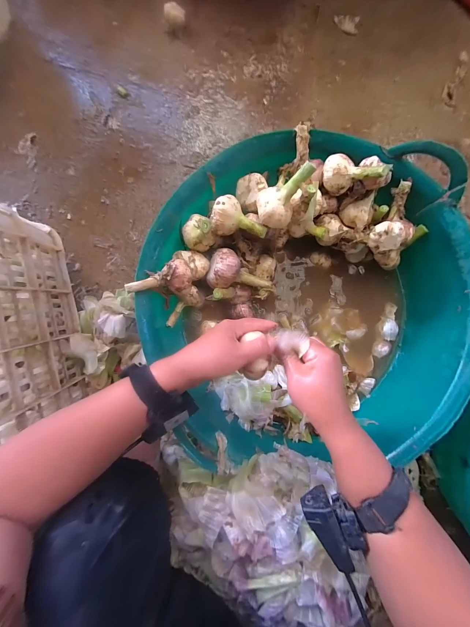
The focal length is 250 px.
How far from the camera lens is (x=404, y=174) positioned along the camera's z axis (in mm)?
443

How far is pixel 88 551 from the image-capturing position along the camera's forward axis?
0.181 meters

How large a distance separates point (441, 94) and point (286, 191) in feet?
2.108

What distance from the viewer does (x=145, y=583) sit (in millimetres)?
180

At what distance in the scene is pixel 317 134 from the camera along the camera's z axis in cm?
42.2

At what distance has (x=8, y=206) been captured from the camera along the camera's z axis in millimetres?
539

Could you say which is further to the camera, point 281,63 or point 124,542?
point 281,63

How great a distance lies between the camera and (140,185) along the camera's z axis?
1.840 feet

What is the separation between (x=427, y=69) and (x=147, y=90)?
2.311ft

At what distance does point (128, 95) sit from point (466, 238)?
2.402 feet

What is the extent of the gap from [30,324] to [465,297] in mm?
705

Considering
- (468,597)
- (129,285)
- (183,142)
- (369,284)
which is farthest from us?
(183,142)

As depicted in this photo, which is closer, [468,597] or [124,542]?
[124,542]

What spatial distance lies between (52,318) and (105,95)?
0.510 m

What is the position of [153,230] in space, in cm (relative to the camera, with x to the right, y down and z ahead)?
(-12.5, -12.7, 38.7)

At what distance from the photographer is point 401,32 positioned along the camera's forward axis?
0.653 meters

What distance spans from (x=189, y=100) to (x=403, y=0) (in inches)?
25.18

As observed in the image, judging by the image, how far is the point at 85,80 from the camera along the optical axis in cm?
56.2

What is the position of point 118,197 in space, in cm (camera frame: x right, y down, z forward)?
(-25.6, -25.6, 55.6)

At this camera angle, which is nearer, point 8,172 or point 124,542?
point 124,542

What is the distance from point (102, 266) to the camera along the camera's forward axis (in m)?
0.547

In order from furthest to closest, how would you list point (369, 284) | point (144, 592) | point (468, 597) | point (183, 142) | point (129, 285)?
1. point (183, 142)
2. point (369, 284)
3. point (129, 285)
4. point (468, 597)
5. point (144, 592)

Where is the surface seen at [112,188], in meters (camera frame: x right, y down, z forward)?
(-0.271, -0.276, 0.558)
